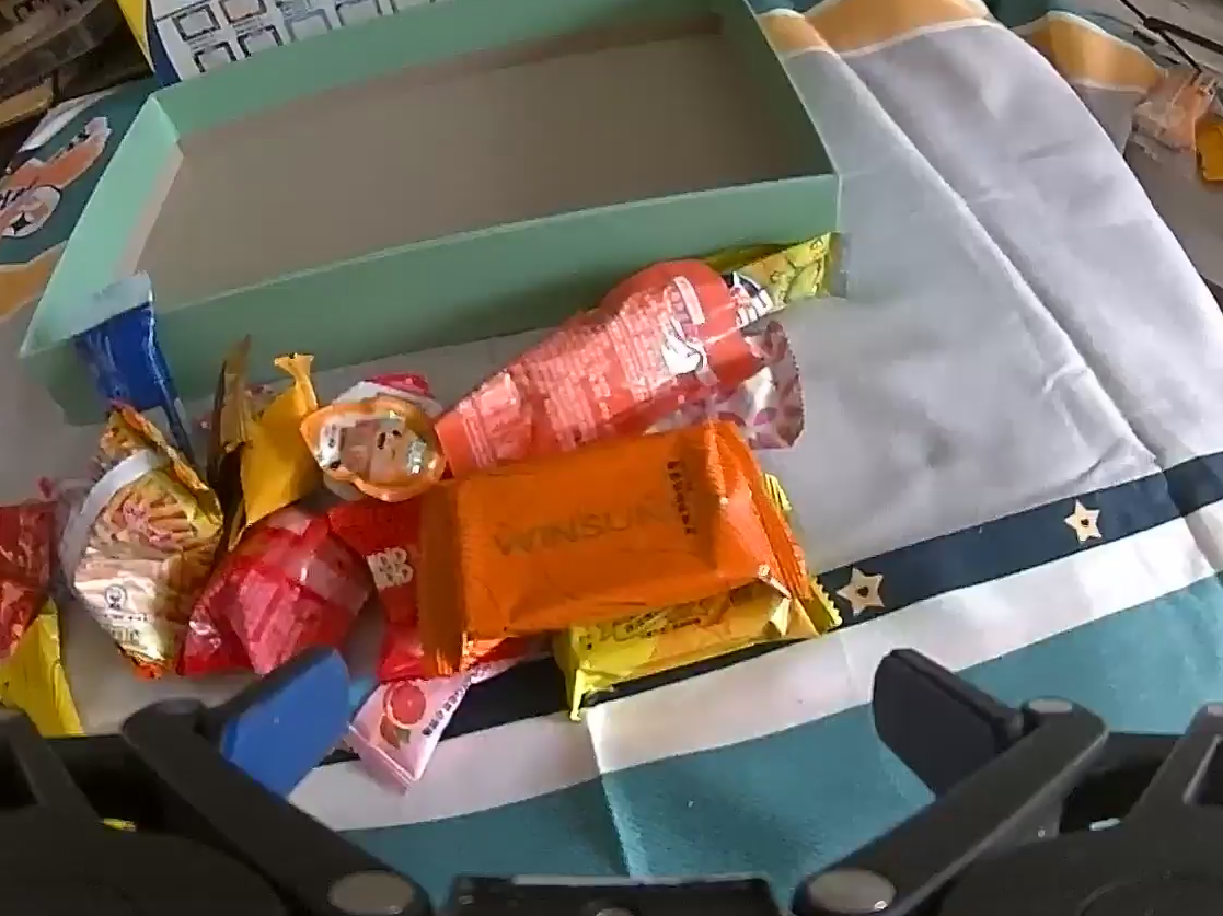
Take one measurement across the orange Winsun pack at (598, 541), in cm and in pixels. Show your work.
True size ~ 11.3 cm
Endpoints: (418, 582), (774, 501)
Size in the image = sqrt((774 - 418)**2 + (582 - 501)**2) = 365 px
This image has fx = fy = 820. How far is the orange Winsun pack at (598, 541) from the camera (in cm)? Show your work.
Depth = focal length * true size / size in the image = 820 * 11.3 / 365 = 25.4 cm
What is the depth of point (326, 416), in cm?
27.1
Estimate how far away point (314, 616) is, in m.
0.26
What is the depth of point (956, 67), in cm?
41.5
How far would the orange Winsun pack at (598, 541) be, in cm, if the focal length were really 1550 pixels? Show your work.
Depth = focal length * true size / size in the image = 1550 * 11.3 / 365 = 48.0 cm
